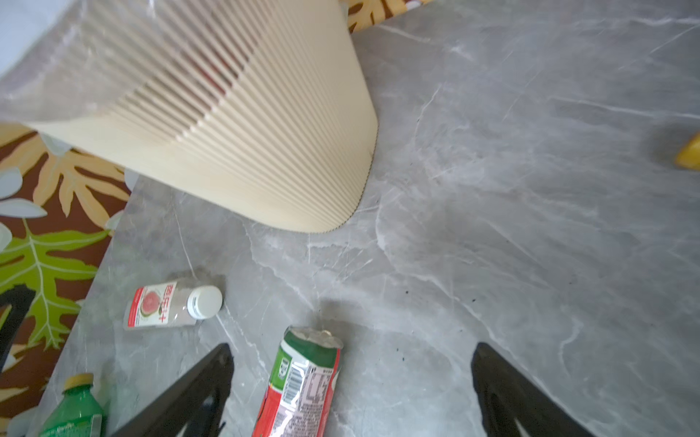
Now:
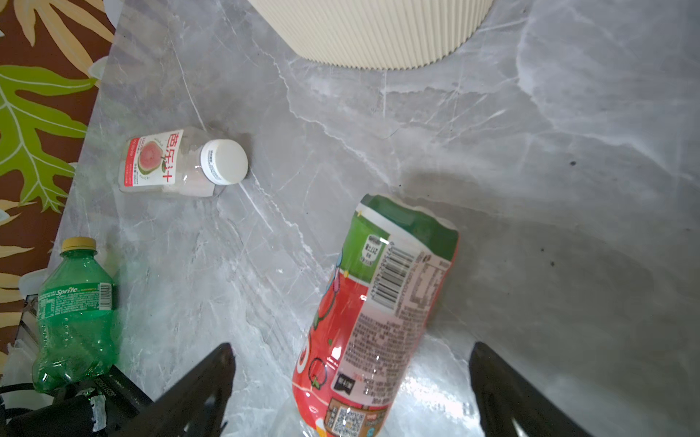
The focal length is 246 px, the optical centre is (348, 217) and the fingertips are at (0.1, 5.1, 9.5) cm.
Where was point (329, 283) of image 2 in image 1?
[264, 393]
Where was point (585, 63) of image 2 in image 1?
[406, 232]
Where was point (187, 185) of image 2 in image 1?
[176, 321]
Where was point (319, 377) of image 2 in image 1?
out of view
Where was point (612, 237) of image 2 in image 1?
[429, 338]
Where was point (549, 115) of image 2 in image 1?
[393, 262]
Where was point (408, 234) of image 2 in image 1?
[301, 356]
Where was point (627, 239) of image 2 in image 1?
[436, 338]
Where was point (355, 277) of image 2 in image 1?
[275, 387]
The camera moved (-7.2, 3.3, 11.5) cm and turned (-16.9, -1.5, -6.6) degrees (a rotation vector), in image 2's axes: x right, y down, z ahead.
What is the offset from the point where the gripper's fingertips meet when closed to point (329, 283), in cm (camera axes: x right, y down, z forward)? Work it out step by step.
Same point in image 1: (264, 393)
Lens distortion: small
With the camera's turn undone = (264, 393) rotated by (16.9, 1.5, 6.6) degrees = (269, 291)
Disparity in x = 269 - 329 = -60 px
Pixels from centre = 269 - 348 = -79 px
Depth = (focal length * move right - pixels from centre * move ahead) / disparity = (246 * (-7.2) - (-79) * 11.5) / (-60) = (-1771.2 - (-908.5)) / (-60) = -862.7 / (-60) = 14.4 cm
Right of the camera: about -1.1 cm
Down from the camera: about 3.6 cm
Offset = (right, down, depth) - fingertips = (-1.1, 3.6, 14.4) - (0.1, 5.1, 9.5) = (-1.2, -1.5, 4.9) cm
Would closing now pinch that exact spot? no
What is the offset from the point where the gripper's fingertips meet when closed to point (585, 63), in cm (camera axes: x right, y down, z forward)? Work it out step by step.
Same point in image 1: (406, 232)
Lens distortion: small
With the camera's turn undone = (406, 232) rotated by (16.9, 1.5, 6.6) degrees = (416, 166)
Disparity in x = 416 - 585 = -169 px
Pixels from centre = 416 - 348 = 68 px
Depth = (focal length * move right - pixels from centre * move ahead) / disparity = (246 * (-7.2) - 68 * 11.5) / (-169) = (-1771.2 - 782) / (-169) = -2553.2 / (-169) = 15.1 cm
Right of the camera: about 14.6 cm
Down from the camera: about -8.9 cm
Offset = (right, down, depth) - fingertips = (14.6, -8.9, 15.1) - (0.1, 5.1, 9.5) = (14.5, -14.0, 5.6) cm
Would closing now pinch that exact spot? no
